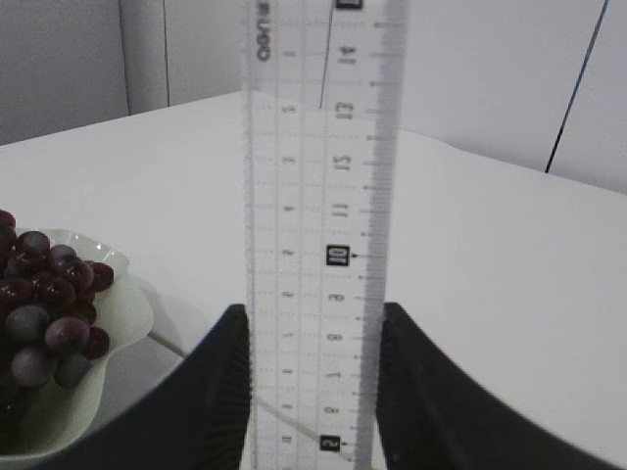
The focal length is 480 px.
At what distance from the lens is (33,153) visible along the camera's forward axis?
0.597 meters

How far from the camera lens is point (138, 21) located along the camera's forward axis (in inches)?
43.37

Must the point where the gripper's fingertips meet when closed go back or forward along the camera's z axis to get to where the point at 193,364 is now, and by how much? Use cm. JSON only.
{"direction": "back", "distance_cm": 3.3}

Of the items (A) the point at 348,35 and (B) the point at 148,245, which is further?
(B) the point at 148,245

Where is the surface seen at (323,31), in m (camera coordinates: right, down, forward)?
(0.002, -0.035, 0.091)

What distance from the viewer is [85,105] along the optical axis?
1103mm

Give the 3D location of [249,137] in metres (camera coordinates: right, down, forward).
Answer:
(-0.014, -0.016, 0.098)

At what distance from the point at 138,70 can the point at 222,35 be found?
0.986 feet

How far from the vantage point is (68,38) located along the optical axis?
1.017m

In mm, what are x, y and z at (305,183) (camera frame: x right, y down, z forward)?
(-2, -7, 99)

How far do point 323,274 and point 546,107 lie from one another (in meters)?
0.674

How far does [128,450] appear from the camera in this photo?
0.063m

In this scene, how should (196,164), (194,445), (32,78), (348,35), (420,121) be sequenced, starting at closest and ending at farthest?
(194,445), (348,35), (196,164), (420,121), (32,78)

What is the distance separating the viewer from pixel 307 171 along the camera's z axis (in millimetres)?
98

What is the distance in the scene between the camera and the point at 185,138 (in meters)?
0.684

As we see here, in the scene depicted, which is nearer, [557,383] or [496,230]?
[557,383]

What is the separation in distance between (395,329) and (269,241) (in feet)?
0.106

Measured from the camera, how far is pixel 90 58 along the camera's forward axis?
3.543 ft

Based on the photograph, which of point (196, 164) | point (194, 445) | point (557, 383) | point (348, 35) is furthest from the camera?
point (196, 164)

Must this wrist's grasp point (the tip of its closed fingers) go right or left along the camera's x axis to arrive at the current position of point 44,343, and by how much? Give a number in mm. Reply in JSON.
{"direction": "left", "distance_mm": 125}

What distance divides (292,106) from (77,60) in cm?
113.2

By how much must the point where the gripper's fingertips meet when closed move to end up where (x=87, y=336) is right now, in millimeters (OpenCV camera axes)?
(-109, 33, 113)

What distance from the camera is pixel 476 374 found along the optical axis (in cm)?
33.0

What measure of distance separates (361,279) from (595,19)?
0.658m

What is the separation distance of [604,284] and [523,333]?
130 mm

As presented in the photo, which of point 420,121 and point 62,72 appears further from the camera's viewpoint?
point 62,72

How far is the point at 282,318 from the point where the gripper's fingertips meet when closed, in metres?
0.015
